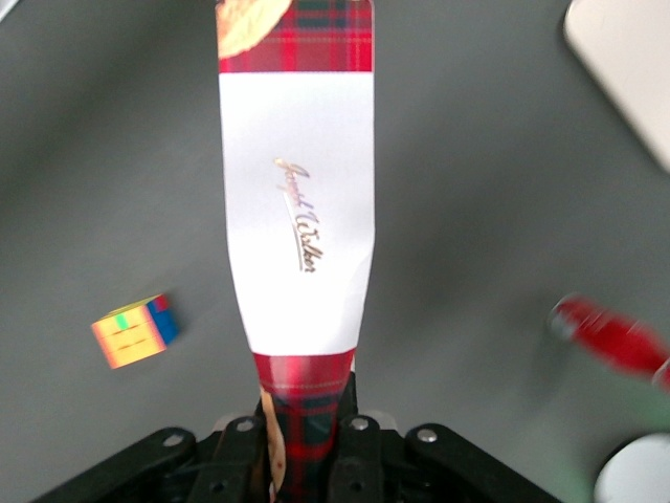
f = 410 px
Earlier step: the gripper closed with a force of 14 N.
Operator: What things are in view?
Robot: A tartan and white package in a black gripper, a puzzle cube, a shiny red wrapped item, and two partly visible pale objects on a grey surface.
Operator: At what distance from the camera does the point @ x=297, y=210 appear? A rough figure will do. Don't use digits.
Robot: One hundred fourteen millimetres
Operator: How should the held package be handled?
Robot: Gently, without squeezing hard
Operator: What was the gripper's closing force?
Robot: The gripper closed with a force of 14 N.
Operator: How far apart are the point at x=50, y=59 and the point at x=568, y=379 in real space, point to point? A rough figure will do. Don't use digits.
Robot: Seven hundred fifty-seven millimetres
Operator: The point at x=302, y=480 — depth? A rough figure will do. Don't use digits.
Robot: One hundred twenty-two millimetres
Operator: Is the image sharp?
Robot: No, it's somewhat soft and grainy, though the larger shapes are clear.
